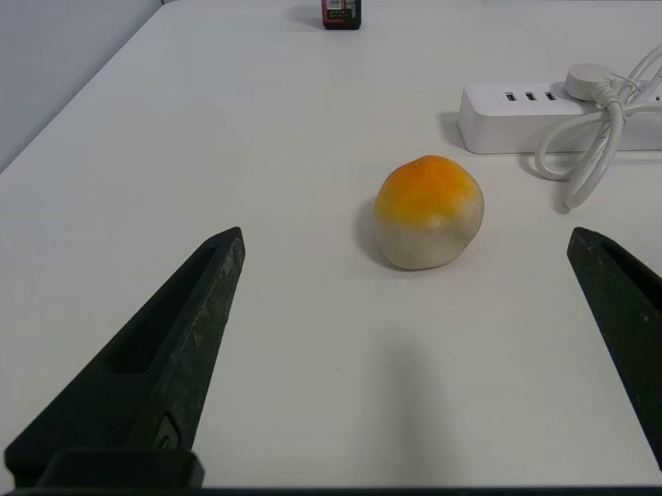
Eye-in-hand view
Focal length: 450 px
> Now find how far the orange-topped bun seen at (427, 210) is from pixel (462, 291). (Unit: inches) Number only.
1.8
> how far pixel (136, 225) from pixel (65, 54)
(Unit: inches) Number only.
8.5
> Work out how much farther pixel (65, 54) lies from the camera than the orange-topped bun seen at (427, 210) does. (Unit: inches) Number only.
7.1
